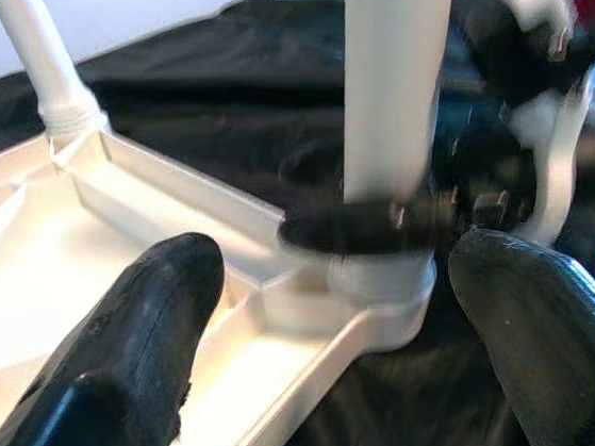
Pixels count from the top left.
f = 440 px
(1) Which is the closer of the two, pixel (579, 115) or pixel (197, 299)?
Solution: pixel (197, 299)
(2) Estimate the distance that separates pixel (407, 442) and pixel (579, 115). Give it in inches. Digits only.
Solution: 6.5
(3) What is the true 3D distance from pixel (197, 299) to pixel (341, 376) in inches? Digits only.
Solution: 6.5
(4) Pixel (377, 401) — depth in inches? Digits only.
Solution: 8.8
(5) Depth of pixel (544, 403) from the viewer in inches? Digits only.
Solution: 2.7
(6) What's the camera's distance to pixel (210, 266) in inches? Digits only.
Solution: 3.6
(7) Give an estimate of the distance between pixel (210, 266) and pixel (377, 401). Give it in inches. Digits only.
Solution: 6.5
